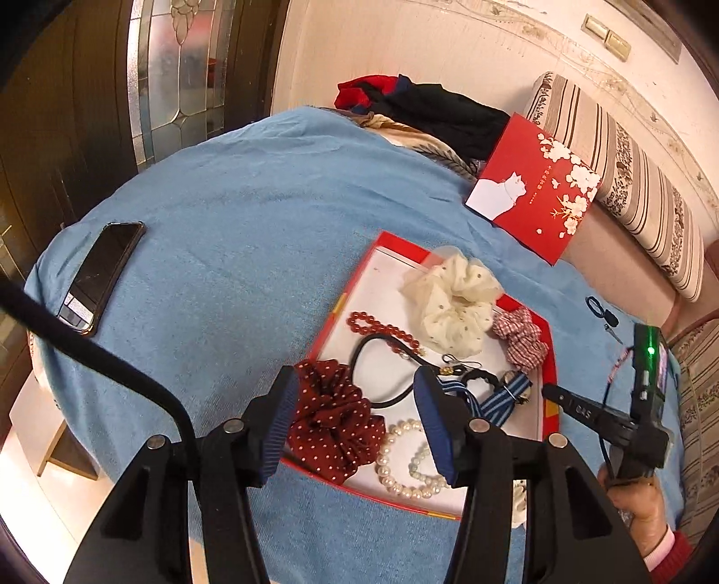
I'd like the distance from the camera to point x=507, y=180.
43.6 centimetres
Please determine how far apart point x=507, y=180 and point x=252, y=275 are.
47.5 centimetres
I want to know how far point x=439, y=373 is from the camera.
24.2 centimetres
